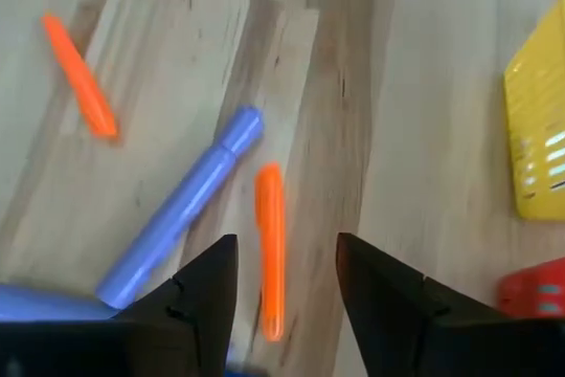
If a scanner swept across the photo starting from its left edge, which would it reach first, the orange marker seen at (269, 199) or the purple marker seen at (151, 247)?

the purple marker

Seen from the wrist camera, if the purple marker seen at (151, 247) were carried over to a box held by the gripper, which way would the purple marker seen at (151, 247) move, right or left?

right

